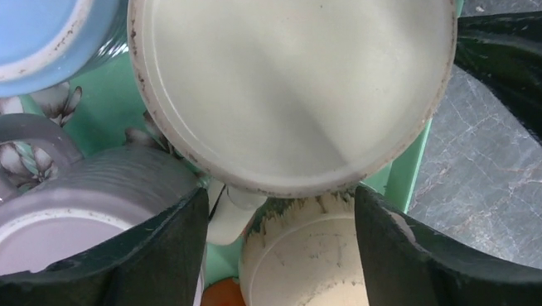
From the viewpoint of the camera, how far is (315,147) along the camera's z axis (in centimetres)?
11.8

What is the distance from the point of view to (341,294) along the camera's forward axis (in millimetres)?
163

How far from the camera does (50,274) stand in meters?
0.065

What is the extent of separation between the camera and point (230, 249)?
0.840ft

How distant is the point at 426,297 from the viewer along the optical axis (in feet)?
0.233

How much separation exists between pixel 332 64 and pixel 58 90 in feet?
0.587

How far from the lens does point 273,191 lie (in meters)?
0.123

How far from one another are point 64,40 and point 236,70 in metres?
0.065

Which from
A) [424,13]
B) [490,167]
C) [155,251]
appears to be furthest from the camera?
[490,167]

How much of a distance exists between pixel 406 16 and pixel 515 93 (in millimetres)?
54

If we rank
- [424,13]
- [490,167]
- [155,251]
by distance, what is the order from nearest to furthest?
[155,251]
[424,13]
[490,167]

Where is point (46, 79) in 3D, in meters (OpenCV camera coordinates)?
(-0.082, -0.027, 0.133)

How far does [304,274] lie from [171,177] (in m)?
0.088

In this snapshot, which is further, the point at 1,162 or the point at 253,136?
the point at 1,162

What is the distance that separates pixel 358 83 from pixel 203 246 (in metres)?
0.080

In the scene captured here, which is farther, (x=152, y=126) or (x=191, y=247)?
(x=152, y=126)

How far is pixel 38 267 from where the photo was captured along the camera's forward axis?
0.156 m

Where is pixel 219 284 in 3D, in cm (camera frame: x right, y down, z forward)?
(-3.7, 9.5, 26.1)

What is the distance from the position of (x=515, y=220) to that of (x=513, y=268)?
0.805 ft

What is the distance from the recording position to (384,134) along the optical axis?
11.9 cm

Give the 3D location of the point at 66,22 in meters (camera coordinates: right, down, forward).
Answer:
(-0.070, -0.045, 0.125)

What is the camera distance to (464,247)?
8.4cm

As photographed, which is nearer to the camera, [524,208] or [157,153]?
[157,153]
